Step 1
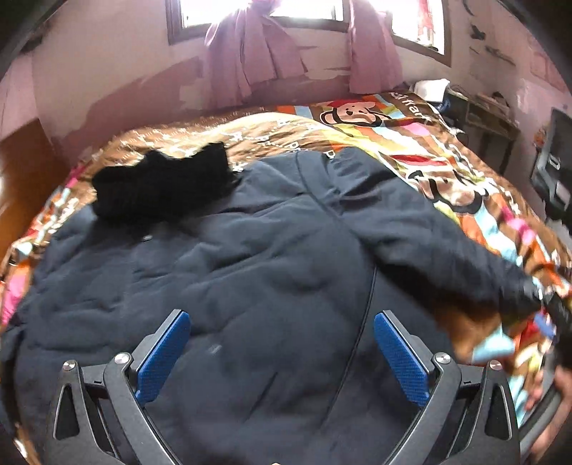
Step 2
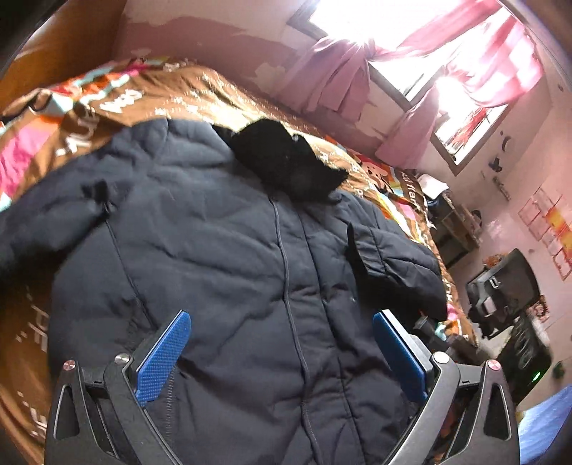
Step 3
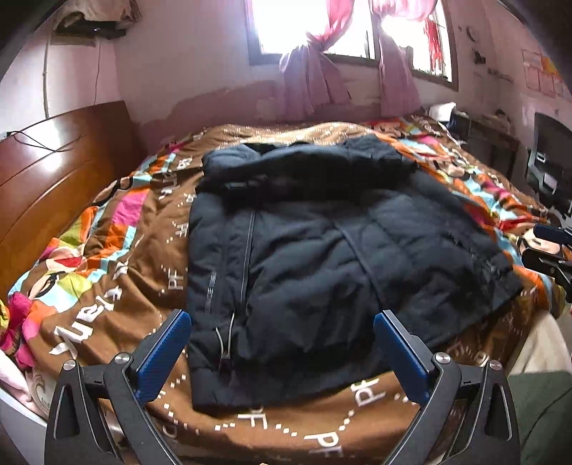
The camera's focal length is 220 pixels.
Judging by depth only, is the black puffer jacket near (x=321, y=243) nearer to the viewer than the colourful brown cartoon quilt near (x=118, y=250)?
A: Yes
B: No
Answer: A
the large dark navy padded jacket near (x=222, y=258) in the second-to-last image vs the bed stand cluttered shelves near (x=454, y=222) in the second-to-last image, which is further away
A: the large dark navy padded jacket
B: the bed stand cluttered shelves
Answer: B
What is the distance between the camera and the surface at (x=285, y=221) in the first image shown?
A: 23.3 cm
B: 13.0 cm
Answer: A
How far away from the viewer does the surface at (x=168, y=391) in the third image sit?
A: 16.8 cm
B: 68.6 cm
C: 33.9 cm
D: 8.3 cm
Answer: A
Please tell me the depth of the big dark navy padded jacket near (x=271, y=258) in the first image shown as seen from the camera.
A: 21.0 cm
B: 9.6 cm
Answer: A
